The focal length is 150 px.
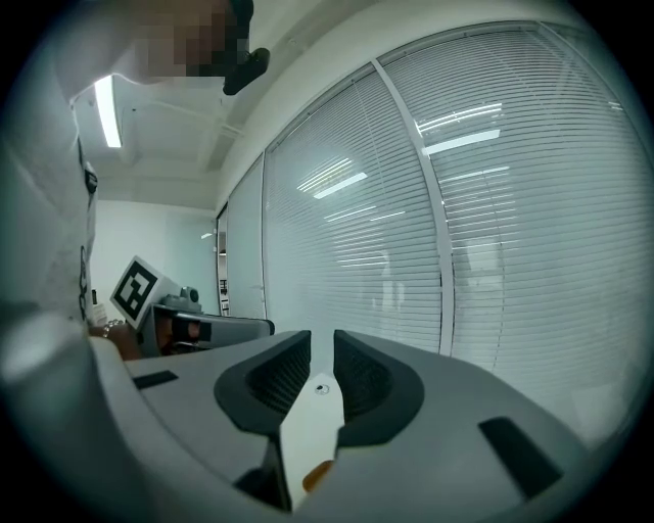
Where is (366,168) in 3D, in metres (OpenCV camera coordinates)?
(0.161, -0.376, 0.578)

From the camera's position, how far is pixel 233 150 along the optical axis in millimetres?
1947

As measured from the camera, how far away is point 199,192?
2368 millimetres

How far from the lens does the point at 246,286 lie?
133.5cm

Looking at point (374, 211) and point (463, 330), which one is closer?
point (463, 330)

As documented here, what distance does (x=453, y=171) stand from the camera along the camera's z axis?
0.371 m

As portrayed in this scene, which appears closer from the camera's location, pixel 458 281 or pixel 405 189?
pixel 458 281

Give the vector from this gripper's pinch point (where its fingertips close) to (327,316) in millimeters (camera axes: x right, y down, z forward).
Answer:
(6, 224, 606)

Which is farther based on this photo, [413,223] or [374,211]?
[374,211]

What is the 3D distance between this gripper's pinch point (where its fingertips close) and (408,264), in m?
0.471

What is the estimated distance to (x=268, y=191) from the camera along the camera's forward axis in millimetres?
1097

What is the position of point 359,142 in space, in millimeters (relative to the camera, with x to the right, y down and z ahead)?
(142, -523, 593)

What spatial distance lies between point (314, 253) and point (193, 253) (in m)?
2.880

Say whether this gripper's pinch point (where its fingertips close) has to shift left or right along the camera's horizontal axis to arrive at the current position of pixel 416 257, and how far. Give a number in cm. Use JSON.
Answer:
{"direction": "right", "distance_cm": 29.9}

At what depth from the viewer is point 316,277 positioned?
0.762 metres

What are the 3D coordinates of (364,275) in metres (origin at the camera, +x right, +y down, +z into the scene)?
(0.144, 0.067, 0.595)

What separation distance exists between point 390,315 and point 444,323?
7.40 inches

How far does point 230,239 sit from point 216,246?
123.5cm

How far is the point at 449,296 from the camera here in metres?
0.364

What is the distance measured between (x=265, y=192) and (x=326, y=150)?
638 mm

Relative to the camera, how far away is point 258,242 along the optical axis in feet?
3.833

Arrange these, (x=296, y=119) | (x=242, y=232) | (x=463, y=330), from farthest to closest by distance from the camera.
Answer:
(x=242, y=232), (x=296, y=119), (x=463, y=330)

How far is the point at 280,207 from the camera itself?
0.977 m

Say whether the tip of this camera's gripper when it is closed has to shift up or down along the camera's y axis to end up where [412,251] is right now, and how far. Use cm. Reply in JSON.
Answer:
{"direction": "up", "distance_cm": 7.5}

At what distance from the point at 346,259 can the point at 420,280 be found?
29.9 centimetres

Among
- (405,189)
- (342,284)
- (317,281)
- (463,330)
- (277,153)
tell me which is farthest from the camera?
(277,153)

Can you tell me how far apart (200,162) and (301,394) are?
144.26 inches
